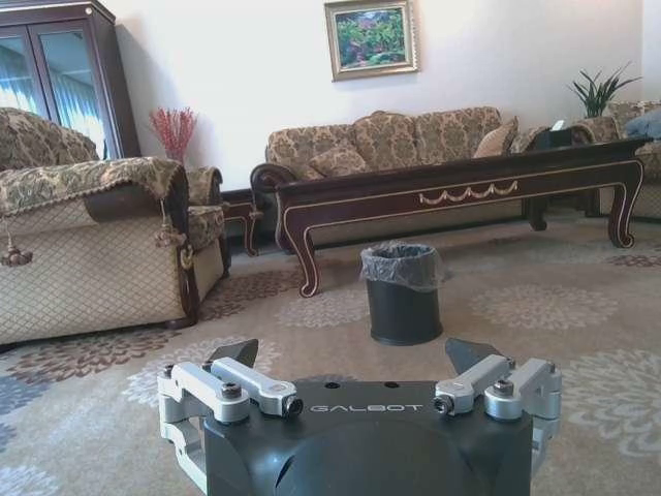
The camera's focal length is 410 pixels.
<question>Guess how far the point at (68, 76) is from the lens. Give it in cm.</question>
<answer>312.5</answer>
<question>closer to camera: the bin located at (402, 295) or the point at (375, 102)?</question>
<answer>bin located at (402, 295)</answer>
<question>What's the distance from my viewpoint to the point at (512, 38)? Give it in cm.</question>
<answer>370.4</answer>
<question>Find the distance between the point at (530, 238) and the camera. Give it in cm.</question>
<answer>241.9</answer>
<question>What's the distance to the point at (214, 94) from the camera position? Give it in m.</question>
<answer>3.577</answer>
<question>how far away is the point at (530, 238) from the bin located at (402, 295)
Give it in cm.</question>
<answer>159.3</answer>
